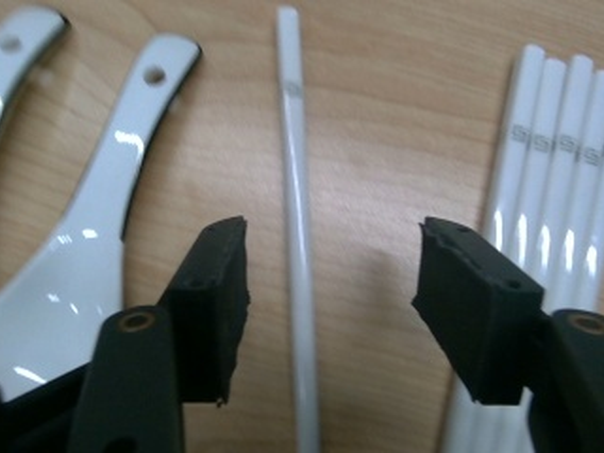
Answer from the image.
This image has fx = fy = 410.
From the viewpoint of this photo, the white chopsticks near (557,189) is 5 inches away.
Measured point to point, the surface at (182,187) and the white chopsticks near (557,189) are 5 inches apart.
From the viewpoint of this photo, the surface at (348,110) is 5 inches away.
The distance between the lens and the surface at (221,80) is 5 inches.
